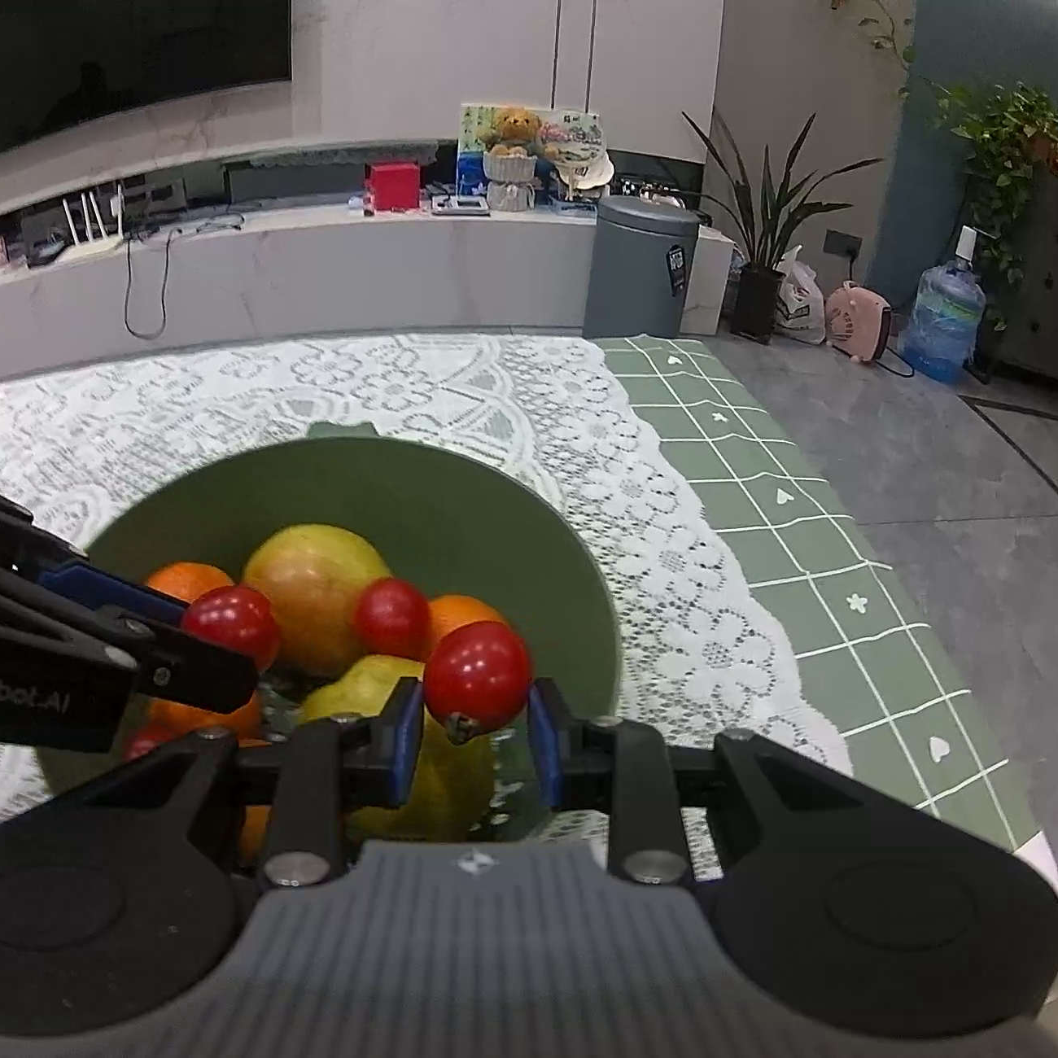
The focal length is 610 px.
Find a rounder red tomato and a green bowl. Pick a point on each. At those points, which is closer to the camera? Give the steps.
Rounder red tomato: pixel (479, 670), depth ≈ 14.2 cm
Green bowl: pixel (456, 526), depth ≈ 25.2 cm
Compare the depths: 14.2 < 25.2
Closer: rounder red tomato
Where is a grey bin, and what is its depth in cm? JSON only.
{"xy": [642, 255], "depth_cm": 122.4}
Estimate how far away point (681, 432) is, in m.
0.427
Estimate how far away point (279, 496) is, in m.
0.253
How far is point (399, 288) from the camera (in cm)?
145.5
